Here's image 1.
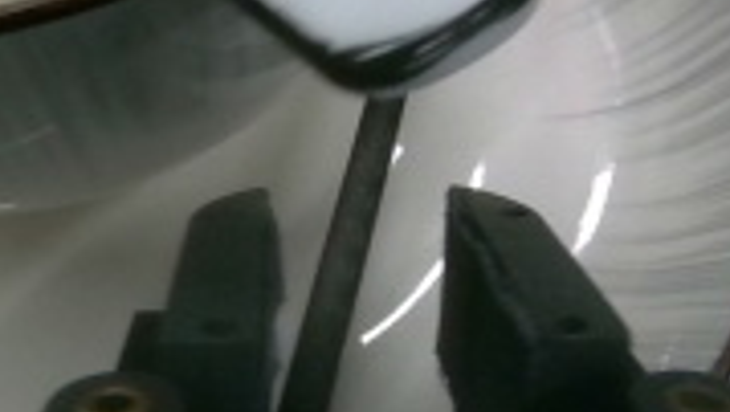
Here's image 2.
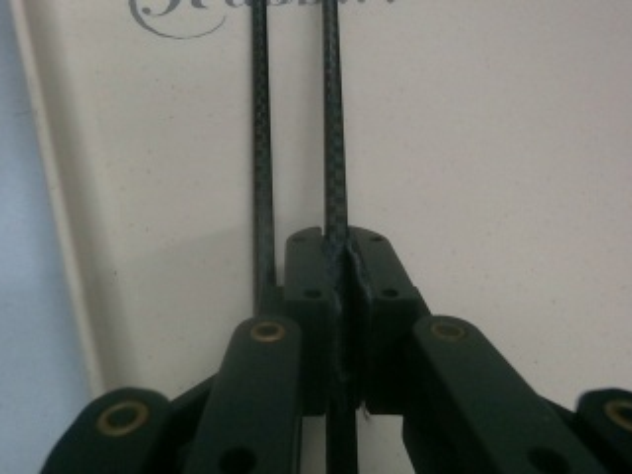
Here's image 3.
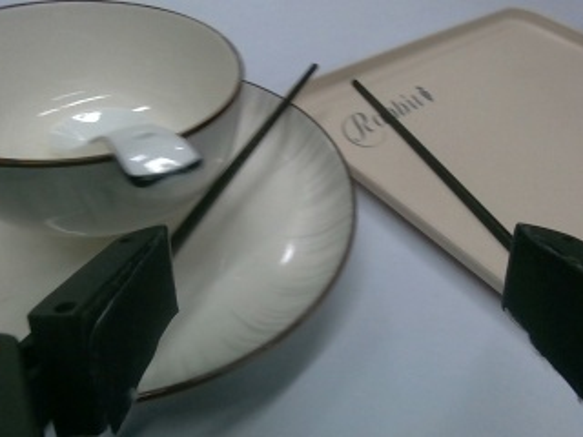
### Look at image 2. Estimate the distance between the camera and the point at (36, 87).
Around 3.9 inches

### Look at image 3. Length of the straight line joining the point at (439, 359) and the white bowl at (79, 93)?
Around 7.9 inches

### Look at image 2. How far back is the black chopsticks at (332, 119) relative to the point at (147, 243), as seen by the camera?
Around 0.9 inches

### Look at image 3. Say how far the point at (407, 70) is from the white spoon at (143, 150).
Around 11.1 inches

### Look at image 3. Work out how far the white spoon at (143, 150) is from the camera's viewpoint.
Around 3.9 inches

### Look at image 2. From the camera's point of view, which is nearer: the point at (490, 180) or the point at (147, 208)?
The point at (147, 208)

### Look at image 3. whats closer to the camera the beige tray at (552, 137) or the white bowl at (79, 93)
The white bowl

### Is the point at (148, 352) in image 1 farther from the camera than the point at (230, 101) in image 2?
No

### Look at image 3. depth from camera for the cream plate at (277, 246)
Around 7.2 inches

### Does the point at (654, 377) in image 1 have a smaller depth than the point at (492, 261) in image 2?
Yes

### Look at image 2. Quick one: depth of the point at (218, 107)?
Around 4.9 inches

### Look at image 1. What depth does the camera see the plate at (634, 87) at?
Around 5.9 inches

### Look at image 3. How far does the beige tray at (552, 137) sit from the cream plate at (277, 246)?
Around 9.5 inches

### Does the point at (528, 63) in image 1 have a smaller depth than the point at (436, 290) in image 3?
Yes

